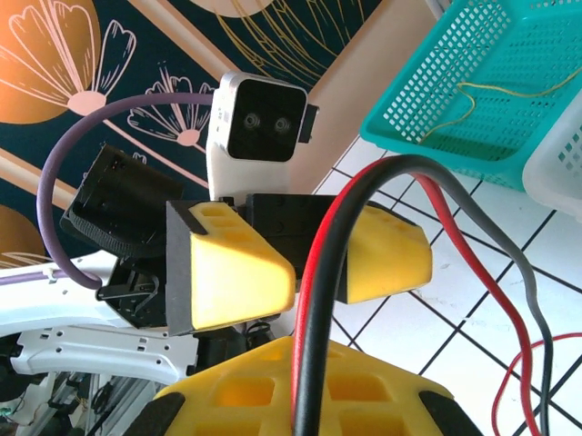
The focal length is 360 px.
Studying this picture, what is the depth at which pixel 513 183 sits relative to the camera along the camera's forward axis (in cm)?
37.8

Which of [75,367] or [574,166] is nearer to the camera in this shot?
[574,166]

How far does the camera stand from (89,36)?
55.5cm

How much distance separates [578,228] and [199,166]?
23.24 inches

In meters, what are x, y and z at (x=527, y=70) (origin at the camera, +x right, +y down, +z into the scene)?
(0.335, -0.214, 0.503)

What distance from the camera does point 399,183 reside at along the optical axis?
57.6 centimetres

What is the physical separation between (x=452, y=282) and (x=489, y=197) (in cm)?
12.0

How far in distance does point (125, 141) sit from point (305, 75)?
364mm

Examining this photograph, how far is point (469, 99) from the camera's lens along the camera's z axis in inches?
21.71

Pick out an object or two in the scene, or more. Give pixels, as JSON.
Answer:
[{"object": "red cable", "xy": [316, 252]}, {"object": "black cable", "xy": [314, 300]}]

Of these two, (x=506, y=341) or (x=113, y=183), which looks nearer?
(x=113, y=183)

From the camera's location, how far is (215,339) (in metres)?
0.47

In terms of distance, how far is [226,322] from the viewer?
4.83 inches

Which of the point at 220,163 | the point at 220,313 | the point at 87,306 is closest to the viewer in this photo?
the point at 220,313

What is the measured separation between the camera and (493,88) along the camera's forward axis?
0.52 m

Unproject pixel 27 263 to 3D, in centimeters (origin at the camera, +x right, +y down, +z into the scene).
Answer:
(-47.7, 7.6, 64.5)

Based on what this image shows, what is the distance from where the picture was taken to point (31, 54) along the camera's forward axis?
21.07 inches

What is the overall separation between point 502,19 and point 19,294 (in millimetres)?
730
